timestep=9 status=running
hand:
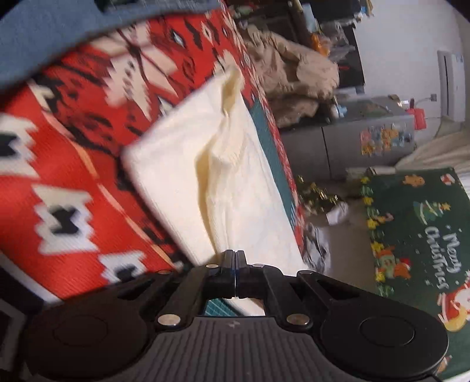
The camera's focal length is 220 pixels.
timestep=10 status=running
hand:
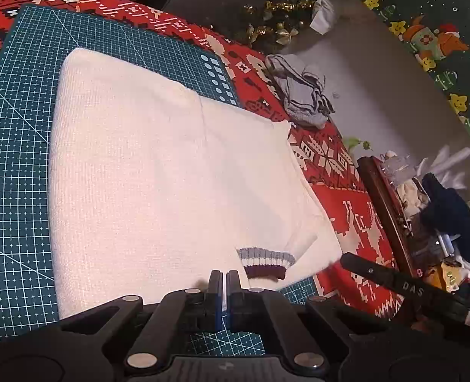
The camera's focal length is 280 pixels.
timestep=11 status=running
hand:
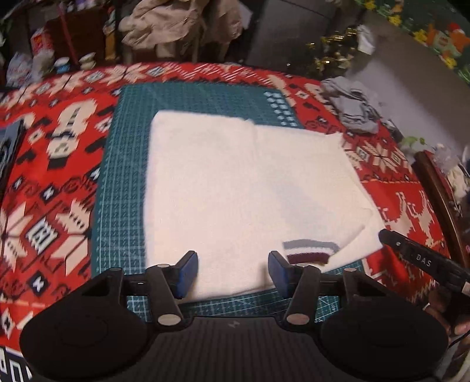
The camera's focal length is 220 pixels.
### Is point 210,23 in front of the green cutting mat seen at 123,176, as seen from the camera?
no

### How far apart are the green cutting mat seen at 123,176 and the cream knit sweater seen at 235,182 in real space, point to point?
12.7 centimetres

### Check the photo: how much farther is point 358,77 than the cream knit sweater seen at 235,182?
The gap is 86.0 centimetres.

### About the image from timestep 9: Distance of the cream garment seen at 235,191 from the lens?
Close to 19.1 centimetres.

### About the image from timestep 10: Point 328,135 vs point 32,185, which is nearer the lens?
The nearer one is point 32,185.

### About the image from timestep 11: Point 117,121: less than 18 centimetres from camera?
no

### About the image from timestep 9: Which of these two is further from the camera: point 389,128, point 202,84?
Point 389,128.

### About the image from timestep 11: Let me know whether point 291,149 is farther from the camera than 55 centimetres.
no

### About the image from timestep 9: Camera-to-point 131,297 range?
7.5 centimetres.

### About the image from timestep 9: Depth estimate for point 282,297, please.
Depth: 7.4 centimetres.

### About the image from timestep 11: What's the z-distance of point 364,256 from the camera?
That's 23.6 centimetres.

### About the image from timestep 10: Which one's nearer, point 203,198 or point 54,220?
Point 54,220 is closest.

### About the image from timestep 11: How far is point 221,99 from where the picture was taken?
33.3 centimetres or so.

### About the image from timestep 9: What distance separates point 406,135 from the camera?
About 127.8 centimetres from the camera.

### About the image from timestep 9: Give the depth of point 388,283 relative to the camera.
Looks like 90.2 centimetres.

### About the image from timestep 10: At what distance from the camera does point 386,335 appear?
I'd estimate 6.4 centimetres.

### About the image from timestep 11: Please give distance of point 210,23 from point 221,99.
I'd say 79.9 centimetres.

